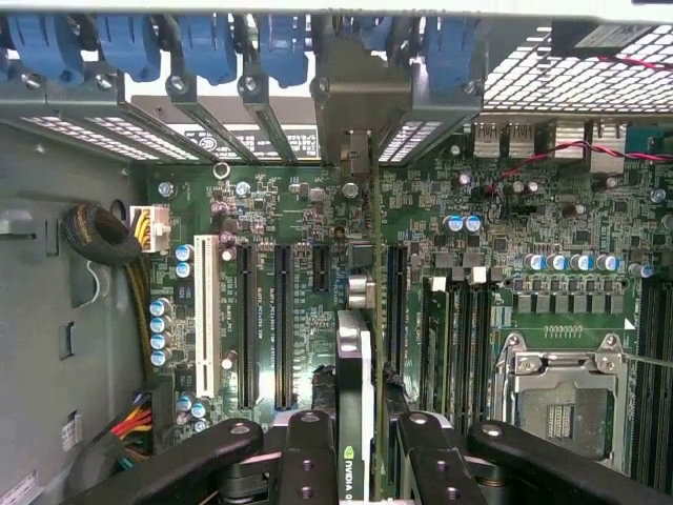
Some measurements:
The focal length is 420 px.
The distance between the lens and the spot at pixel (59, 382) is 16.5cm.
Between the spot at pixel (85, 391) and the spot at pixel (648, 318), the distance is 29.1cm.
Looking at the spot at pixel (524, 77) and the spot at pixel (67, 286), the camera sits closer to the spot at pixel (524, 77).
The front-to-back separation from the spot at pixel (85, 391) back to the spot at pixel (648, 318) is 4.7cm.
